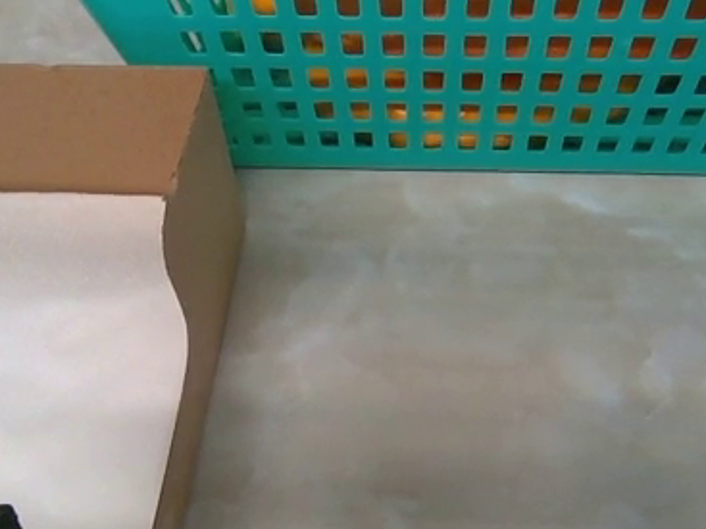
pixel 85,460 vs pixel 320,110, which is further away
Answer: Pixel 320,110.
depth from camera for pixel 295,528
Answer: 17.6cm.
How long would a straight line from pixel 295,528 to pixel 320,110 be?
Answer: 12.0cm.
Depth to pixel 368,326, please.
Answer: 21.2cm.
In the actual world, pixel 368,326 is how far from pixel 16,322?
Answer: 10.1cm.
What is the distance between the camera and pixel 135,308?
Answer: 22.1cm.
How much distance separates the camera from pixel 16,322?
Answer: 22.2cm.
